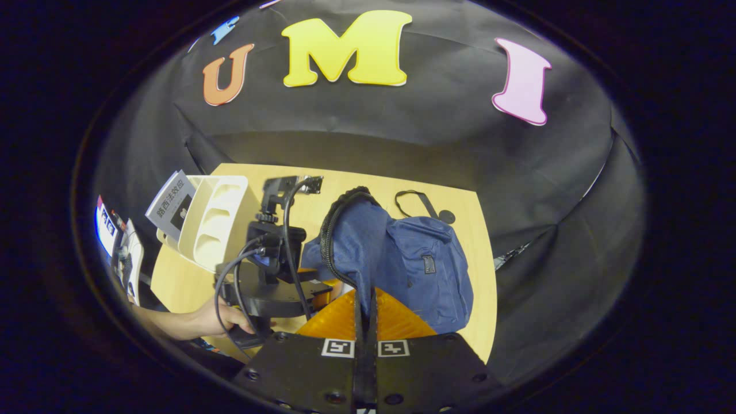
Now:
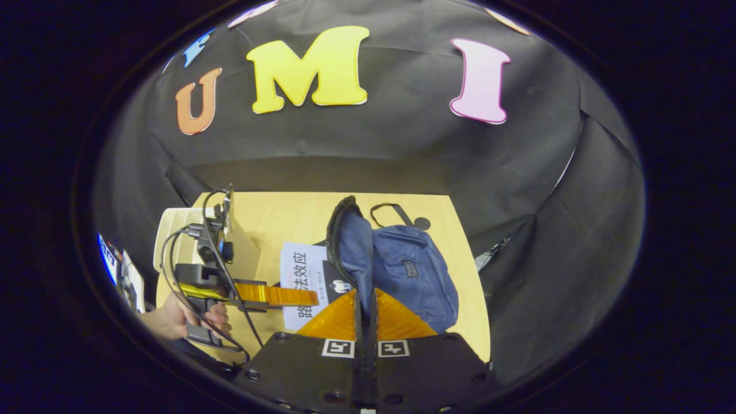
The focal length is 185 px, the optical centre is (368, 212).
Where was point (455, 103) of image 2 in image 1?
[497, 98]
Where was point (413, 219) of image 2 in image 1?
[438, 212]
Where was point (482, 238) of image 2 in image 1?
[501, 241]
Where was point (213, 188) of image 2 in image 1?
[233, 159]
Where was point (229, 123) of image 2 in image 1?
[257, 95]
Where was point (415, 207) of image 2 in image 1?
[441, 198]
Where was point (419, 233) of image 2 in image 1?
[443, 227]
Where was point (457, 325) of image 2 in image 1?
[467, 327]
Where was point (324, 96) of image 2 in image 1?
[361, 74]
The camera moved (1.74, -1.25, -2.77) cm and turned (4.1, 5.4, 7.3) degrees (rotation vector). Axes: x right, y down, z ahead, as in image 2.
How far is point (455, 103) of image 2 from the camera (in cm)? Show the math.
In image 1: (497, 98)
Lens distortion: too large to triangulate
Depth by eye: about 33.8 cm
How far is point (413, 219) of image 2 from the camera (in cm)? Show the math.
In image 1: (438, 212)
Lens distortion: small
Without the rotation = (438, 212) rotated by (-4.1, -5.4, -7.3) degrees = (419, 217)
Disparity in x = 419 - 413 = 6 px, too small to triangulate
Depth by eye: about 57.0 cm
